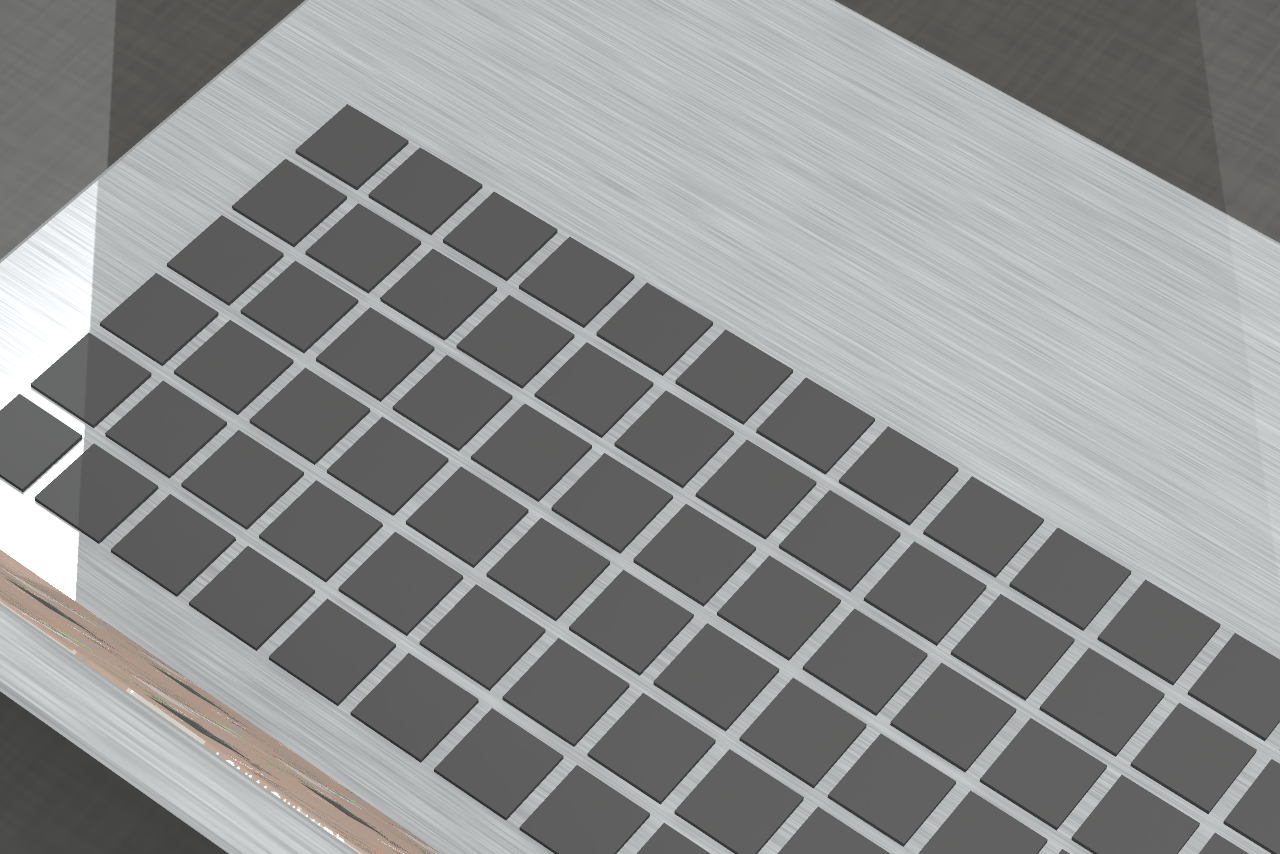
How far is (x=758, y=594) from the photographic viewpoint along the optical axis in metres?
0.617

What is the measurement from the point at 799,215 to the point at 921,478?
0.069 metres

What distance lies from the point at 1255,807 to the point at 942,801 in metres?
0.054

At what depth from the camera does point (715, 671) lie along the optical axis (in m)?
0.606

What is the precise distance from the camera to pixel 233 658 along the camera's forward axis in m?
0.607

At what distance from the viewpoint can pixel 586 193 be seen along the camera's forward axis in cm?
67.6

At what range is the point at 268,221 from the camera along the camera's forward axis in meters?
0.669

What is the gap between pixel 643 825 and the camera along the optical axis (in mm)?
587

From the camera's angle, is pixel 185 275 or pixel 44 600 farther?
pixel 185 275

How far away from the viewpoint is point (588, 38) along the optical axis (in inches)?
27.66

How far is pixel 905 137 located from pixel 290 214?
0.125 metres

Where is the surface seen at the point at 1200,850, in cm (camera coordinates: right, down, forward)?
(9.6, 7.3, 58.7)

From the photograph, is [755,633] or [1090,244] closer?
[755,633]

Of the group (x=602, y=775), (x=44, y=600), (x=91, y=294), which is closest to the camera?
(x=44, y=600)

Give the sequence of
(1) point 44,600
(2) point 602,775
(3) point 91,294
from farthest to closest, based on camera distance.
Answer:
1. (3) point 91,294
2. (2) point 602,775
3. (1) point 44,600

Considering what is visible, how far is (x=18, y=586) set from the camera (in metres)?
0.488

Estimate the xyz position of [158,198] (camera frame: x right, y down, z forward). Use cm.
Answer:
(-9.5, -4.5, 67.3)

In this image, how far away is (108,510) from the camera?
62.5 cm

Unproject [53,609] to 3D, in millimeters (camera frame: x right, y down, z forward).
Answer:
(-84, 26, 491)

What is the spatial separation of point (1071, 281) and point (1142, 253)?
0.64 inches

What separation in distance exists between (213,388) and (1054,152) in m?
0.176

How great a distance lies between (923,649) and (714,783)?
48mm
